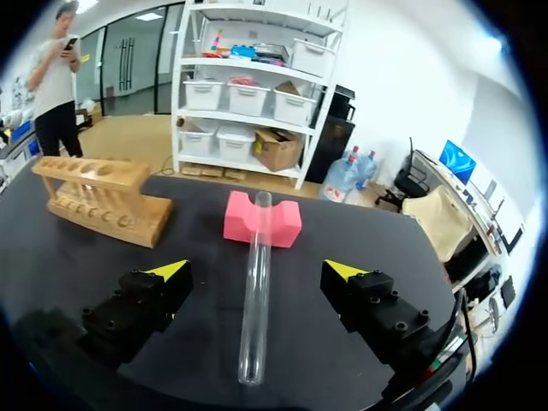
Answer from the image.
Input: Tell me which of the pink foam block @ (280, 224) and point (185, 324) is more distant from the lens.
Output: pink foam block @ (280, 224)
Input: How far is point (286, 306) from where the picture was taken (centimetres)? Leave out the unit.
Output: 15.3
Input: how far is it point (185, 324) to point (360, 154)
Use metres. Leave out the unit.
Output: 2.140
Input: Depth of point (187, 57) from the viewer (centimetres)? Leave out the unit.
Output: 91.2
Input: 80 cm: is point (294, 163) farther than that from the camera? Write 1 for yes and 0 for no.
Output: 1
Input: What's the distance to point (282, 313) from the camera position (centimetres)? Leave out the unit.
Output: 14.6
